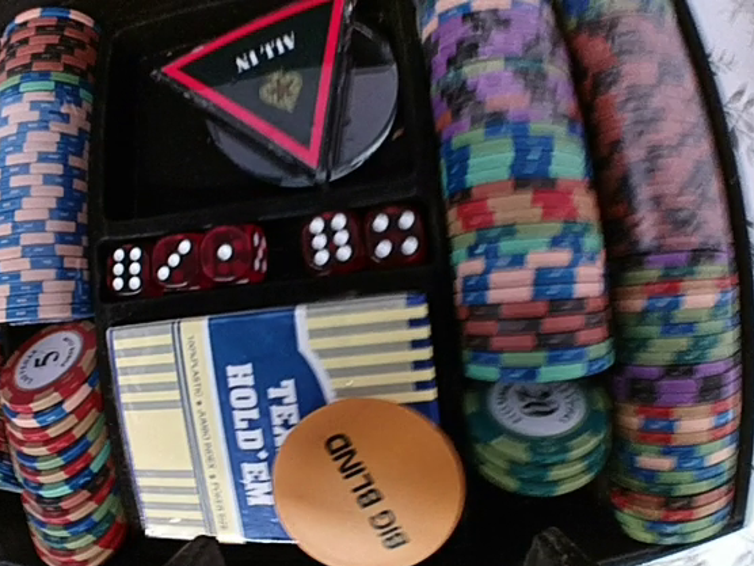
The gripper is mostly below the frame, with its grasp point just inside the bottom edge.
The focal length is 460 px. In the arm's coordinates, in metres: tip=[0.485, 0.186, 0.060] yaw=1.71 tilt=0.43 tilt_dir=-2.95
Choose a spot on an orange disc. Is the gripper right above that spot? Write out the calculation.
Orange disc: pixel (369, 475)
Going straight down, the gripper lands at: (377, 527)
Error right in the image: about -0.001 m
Error up in the image: about 0.014 m
Image right, in the arm's axes = (cos(yaw), sin(yaw)) = (cos(1.71), sin(1.71)) = (-0.139, 0.990)
Image up, in the arm's axes = (-sin(yaw), cos(yaw)) = (-0.990, -0.139)
Move = error right * image right + error up * image up = -0.001 * (-0.139, 0.990) + 0.014 * (-0.990, -0.139) = (-0.014, -0.003) m
New position = tip + move = (0.485, 0.186) + (-0.014, -0.003) = (0.471, 0.183) m
Length of the move = sqrt((-0.014)^2 + (-0.003)^2) = 0.014 m
Lined up (within 0.02 m)? 0.014 < 0.02, so yes
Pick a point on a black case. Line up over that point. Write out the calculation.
Black case: pixel (160, 182)
Going straight down, the gripper lands at: (377, 527)
Error right in the image: about -0.069 m
Error up in the image: about 0.101 m
Image right, in the arm's axes = (cos(yaw), sin(yaw)) = (cos(1.71), sin(1.71)) = (-0.139, 0.990)
Image up, in the arm's axes = (-sin(yaw), cos(yaw)) = (-0.990, -0.139)
Move = error right * image right + error up * image up = -0.069 * (-0.139, 0.990) + 0.101 * (-0.990, -0.139) = (-0.090, -0.082) m
New position = tip + move = (0.485, 0.186) + (-0.090, -0.082) = (0.395, 0.104) m
Length of the move = sqrt((-0.090)^2 + (-0.082)^2) = 0.122 m
Lined up before the move (within 0.02 m)? 0.122 >= 0.02, so no
